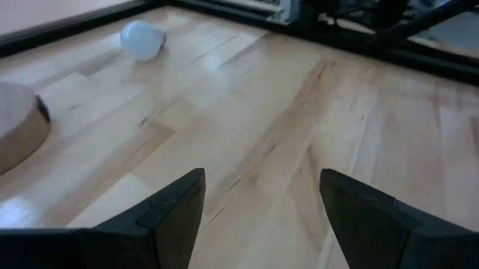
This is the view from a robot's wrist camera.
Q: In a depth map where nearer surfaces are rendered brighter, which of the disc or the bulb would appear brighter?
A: the disc
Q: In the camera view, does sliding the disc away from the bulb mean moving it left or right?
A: left
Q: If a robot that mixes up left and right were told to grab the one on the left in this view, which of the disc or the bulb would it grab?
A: the bulb
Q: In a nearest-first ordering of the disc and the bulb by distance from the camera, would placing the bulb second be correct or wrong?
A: correct
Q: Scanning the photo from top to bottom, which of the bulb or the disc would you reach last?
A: the disc
